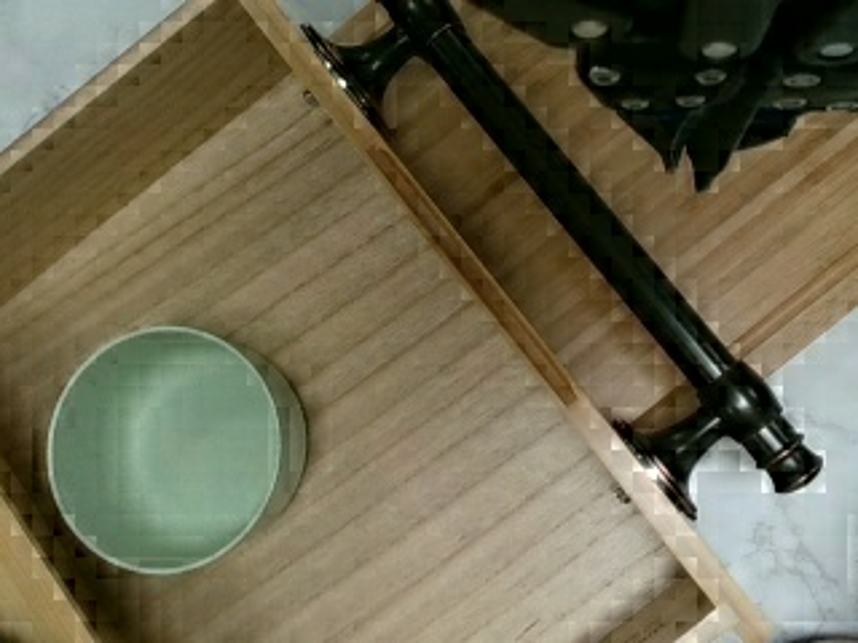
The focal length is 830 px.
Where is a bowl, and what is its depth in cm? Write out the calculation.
Location: (167, 448)
Endpoints: (103, 349), (237, 539)
Span in pixels = √((237 − 103)² + (539 − 349)²) = 232 px
True span ≈ 11.1 cm
Depth = focal length × true span / span in pixels = 830 × 11.1 / 232 = 39.7 cm
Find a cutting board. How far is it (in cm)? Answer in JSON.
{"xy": [816, 229], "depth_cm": 43.4}
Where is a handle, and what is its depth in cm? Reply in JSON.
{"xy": [591, 229], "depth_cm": 37.0}
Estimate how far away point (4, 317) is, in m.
0.446
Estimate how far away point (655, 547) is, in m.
0.411
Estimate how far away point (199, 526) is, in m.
0.414
